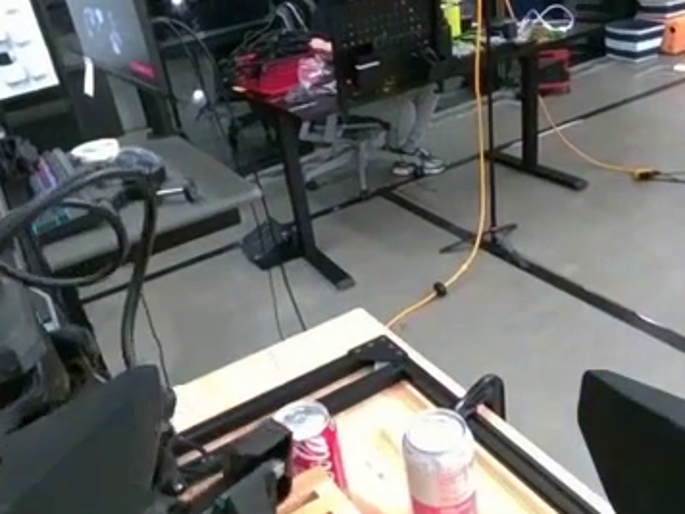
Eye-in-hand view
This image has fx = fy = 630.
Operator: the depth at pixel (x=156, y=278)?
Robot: The camera is 296.1 centimeters from pixel (x=156, y=278).
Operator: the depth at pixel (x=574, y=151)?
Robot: The camera is 356.3 centimeters from pixel (x=574, y=151).
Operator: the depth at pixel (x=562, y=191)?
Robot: The camera is 316.8 centimeters from pixel (x=562, y=191).
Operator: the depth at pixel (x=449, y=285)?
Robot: The camera is 255.7 centimeters from pixel (x=449, y=285).
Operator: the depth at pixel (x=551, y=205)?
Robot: The camera is 306.2 centimeters from pixel (x=551, y=205).
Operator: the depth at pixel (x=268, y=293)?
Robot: The camera is 269.2 centimeters from pixel (x=268, y=293).
